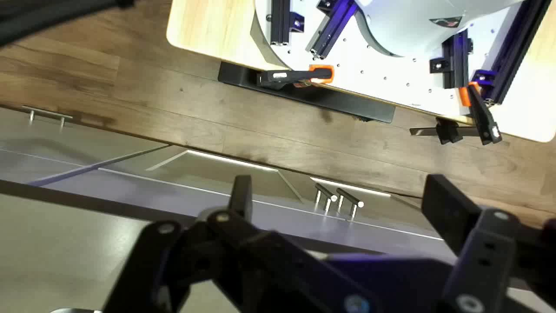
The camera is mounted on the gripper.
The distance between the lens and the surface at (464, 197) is 13.1 cm.
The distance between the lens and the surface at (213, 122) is 126.7 cm.
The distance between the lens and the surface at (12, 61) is 113.8 cm.
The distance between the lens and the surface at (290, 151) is 132.4 cm.
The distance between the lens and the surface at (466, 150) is 142.5 cm.
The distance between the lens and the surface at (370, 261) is 9.6 cm.
